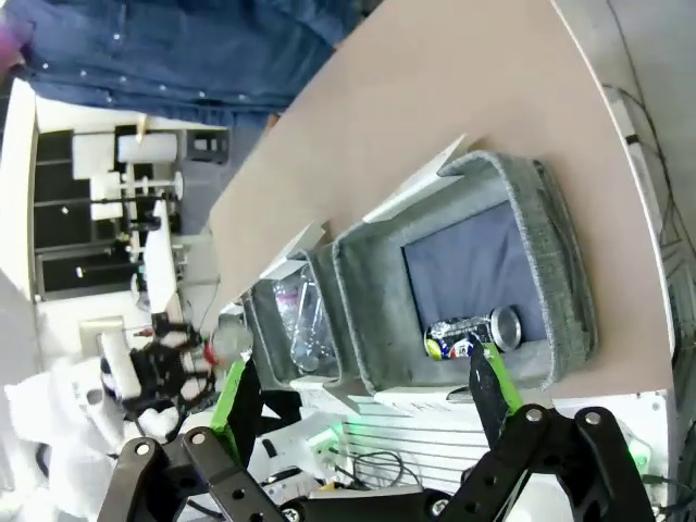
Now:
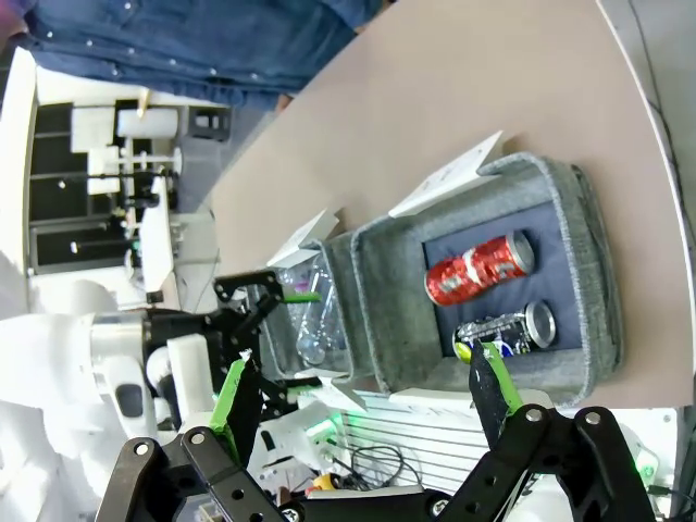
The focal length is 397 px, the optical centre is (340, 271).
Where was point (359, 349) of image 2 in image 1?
[346, 353]
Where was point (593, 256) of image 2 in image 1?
[555, 245]
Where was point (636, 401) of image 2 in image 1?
[615, 388]
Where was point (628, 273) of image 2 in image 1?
[595, 260]
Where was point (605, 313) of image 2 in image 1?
[571, 300]
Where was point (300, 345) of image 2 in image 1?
[295, 353]
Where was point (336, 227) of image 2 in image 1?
[322, 238]
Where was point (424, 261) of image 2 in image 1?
[404, 264]
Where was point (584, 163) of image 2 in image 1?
[547, 158]
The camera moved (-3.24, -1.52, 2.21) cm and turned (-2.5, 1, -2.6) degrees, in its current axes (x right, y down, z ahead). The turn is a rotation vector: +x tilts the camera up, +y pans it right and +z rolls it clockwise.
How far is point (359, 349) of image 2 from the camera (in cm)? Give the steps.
In image 1: (346, 353)
Lens distortion: small
Corrected for the turn = (346, 353) rotated by (2.5, -1, 2.6) degrees = (336, 335)
Disparity in x = 336 - 359 = -23 px
Pixels from centre = 336 - 340 = -4 px
Depth = (focal length * move right - pixels from centre * move ahead) / disparity = (397 * (-3.24) - (-4) * 2.21) / (-23) = (-1286.28 - (-8.84)) / (-23) = -1277.44 / (-23) = 55.5 cm
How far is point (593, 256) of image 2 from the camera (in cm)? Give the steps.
In image 1: (555, 245)
Lens distortion: too large to triangulate
Estimated depth ≈ 29.3 cm
